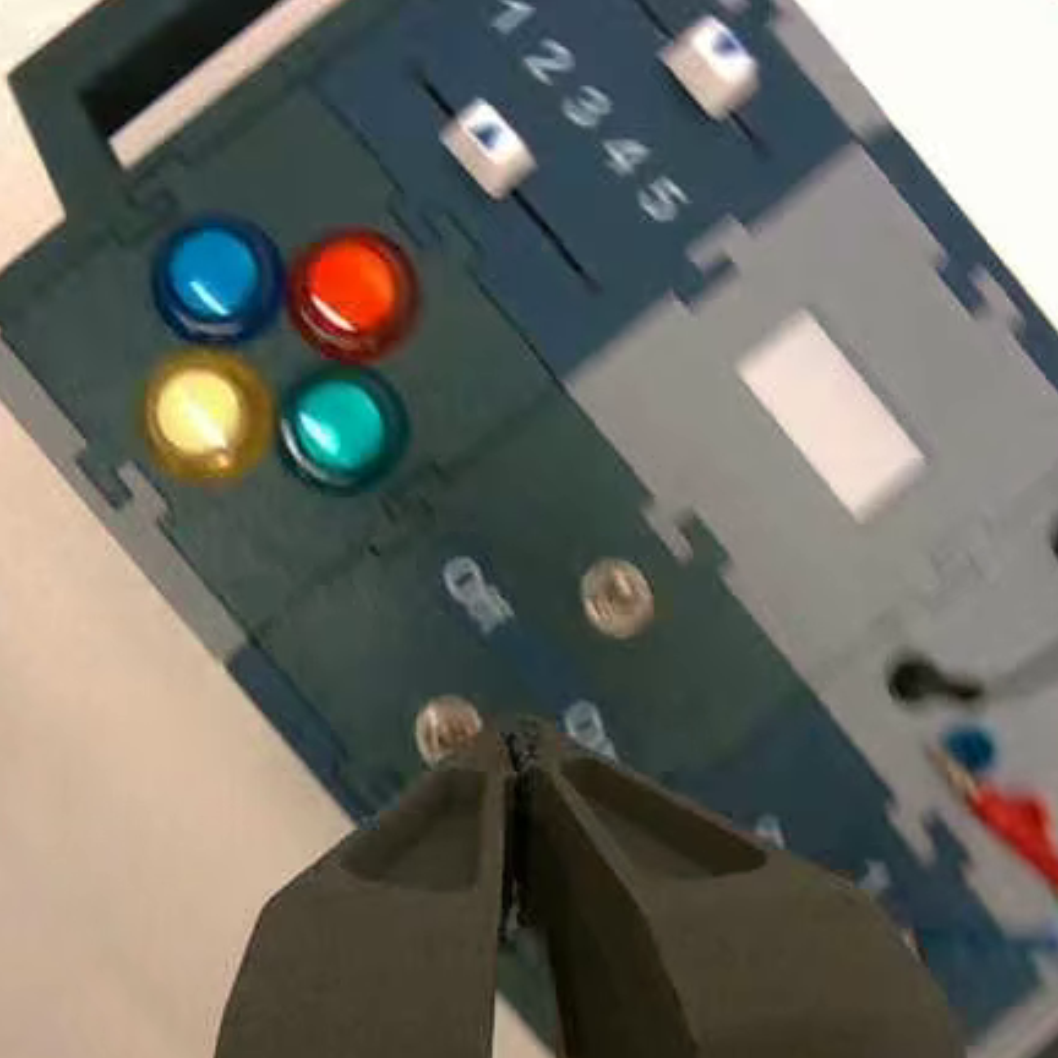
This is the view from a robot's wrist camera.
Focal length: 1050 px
The blue button at (216,268) width in mm? Reply in plain English. -> I'd say 30 mm.
Ignore everything else; how wide is the red button at (353,280) in mm? Reply in plain English. -> I'd estimate 30 mm.
Find the distance between the blue button at (216,268) and the camera. Answer in mm. Reply in plain English. -> Estimated at 250 mm.
please estimate depth for the red button at (353,280)
Answer in mm. Reply in plain English. -> That's 251 mm.
What's the 3D distance the blue button at (216,268) to the red button at (353,280) in mm? Reply in plain English. -> About 33 mm.
